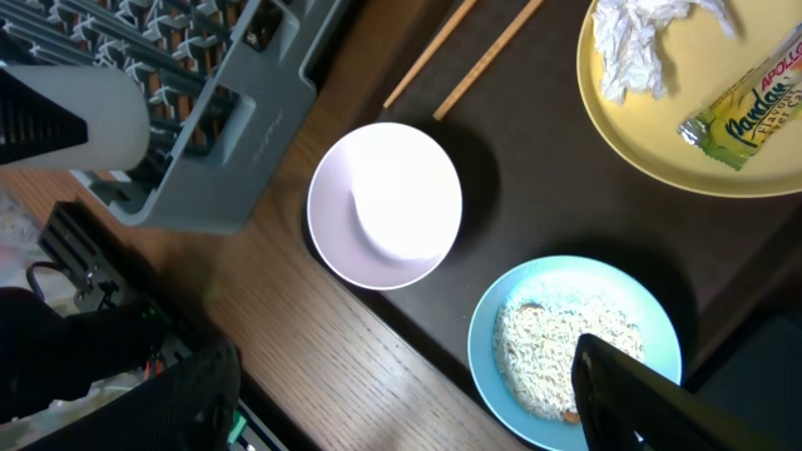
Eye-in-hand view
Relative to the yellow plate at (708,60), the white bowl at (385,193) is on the left in the image.
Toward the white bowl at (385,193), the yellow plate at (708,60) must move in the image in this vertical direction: down.
